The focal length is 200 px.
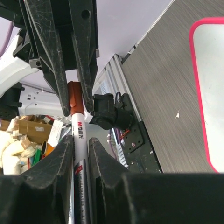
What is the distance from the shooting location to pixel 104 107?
55.4 cm

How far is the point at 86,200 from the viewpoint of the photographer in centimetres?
10.1

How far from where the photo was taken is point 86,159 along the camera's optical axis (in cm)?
12.2

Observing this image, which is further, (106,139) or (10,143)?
(10,143)

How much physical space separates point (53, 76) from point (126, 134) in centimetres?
46.8

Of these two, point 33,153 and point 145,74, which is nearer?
point 145,74

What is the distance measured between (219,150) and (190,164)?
0.404ft

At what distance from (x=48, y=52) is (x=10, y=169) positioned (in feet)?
10.51

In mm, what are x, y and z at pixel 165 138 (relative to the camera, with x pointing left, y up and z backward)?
(-132, -68, -528)

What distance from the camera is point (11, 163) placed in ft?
9.50

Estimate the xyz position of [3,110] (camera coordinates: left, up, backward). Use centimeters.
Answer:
(26.0, 0.3, -45.3)

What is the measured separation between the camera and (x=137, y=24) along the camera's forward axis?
0.74 m

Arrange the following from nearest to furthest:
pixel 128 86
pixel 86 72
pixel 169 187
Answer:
pixel 169 187
pixel 86 72
pixel 128 86

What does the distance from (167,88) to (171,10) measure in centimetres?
25.0

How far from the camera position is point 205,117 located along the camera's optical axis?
1.073ft

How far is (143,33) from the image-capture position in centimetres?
77.3

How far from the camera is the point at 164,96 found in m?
0.57
